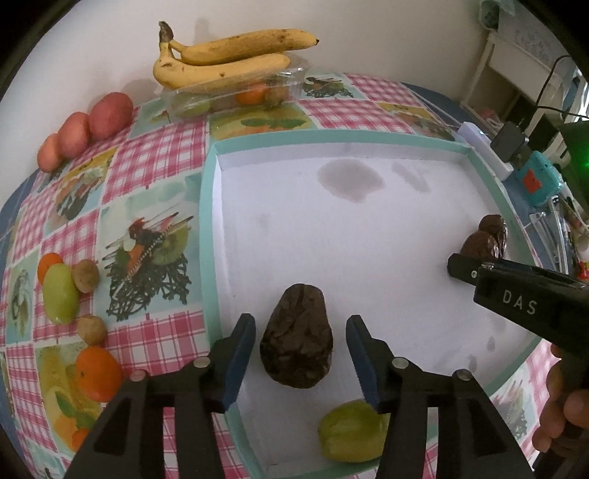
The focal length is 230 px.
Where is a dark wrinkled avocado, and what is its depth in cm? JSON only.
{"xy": [297, 341], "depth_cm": 10.1}
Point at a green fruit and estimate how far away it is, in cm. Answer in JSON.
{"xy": [352, 433], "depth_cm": 8.4}
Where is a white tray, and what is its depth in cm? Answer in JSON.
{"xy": [275, 228], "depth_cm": 16.0}
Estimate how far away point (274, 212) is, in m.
0.166
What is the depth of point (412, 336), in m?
0.136
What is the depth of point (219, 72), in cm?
17.5
